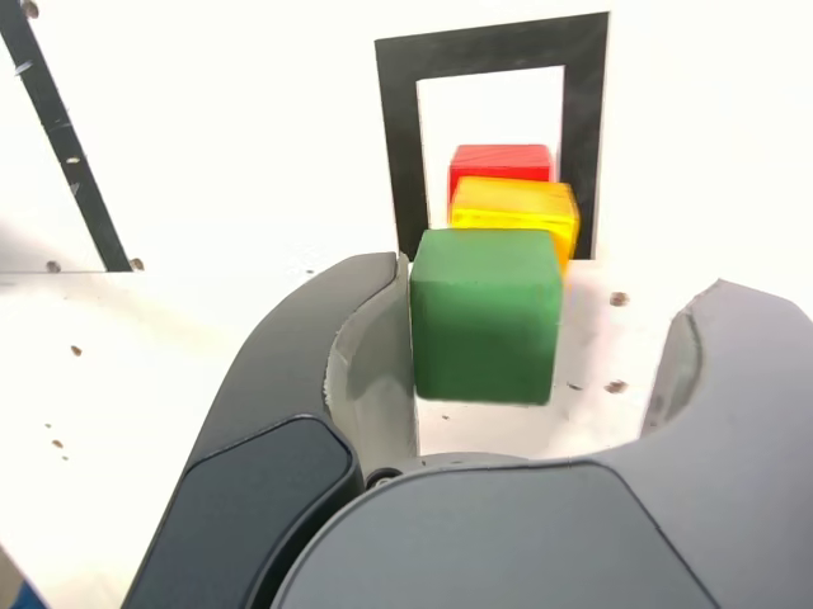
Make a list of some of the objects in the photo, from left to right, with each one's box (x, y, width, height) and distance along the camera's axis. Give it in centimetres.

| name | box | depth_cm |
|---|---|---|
| red block | [447, 145, 106, 73] | 18.9 |
| yellow block | [451, 176, 128, 97] | 16.2 |

